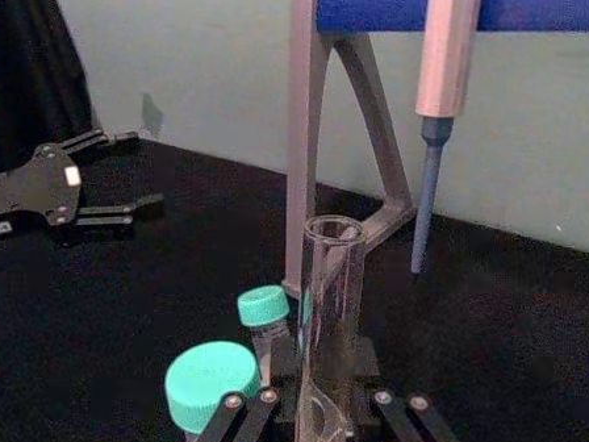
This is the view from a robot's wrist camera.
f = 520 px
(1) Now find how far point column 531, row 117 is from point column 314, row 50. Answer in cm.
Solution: About 18.5 cm.
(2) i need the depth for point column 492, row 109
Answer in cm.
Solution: About 42.7 cm.
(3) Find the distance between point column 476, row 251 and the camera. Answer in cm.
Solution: About 44.8 cm.
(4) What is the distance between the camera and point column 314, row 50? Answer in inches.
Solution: About 14.2 in.
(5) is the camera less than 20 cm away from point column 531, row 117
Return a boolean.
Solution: False
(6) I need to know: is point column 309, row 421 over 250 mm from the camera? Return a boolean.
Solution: False
